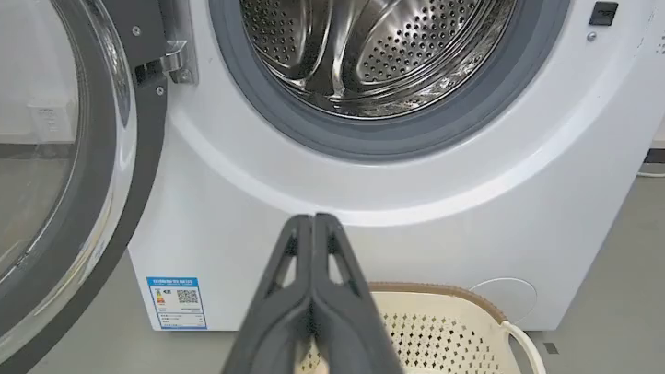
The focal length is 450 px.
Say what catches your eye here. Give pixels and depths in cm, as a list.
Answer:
- washing machine (255, 184): 51.9 cm

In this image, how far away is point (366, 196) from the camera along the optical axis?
0.538 meters

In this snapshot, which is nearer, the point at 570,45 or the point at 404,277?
the point at 570,45

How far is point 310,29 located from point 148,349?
1.927ft

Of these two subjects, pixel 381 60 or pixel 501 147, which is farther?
pixel 381 60

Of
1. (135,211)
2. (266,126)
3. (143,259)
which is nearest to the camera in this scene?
(135,211)

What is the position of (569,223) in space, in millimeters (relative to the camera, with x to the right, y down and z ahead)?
(289, 45, 549)

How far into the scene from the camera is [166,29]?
1.374 ft

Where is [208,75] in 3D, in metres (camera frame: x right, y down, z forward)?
(-0.127, -0.113, 0.456)

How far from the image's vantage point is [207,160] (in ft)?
1.603

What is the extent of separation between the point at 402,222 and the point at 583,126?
220mm

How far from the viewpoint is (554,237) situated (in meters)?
0.560

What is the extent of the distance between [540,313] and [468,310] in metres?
0.154

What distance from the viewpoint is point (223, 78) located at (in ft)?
1.505

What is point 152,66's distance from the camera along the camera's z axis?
1.307 feet

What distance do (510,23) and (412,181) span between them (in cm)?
19.6

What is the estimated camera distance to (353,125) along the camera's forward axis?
1.692ft

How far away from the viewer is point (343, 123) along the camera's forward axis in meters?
0.515
